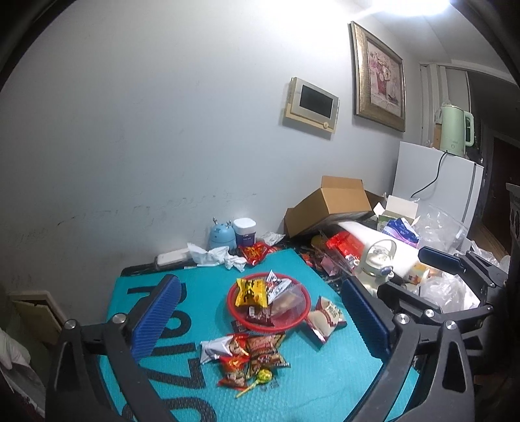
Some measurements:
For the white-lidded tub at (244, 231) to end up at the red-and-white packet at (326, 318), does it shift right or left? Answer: right
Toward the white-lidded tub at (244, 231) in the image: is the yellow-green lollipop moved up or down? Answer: up
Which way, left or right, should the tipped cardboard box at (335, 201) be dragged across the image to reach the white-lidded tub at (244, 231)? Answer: left
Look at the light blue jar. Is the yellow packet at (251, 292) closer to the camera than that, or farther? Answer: closer
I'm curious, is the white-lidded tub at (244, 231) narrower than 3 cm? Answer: no
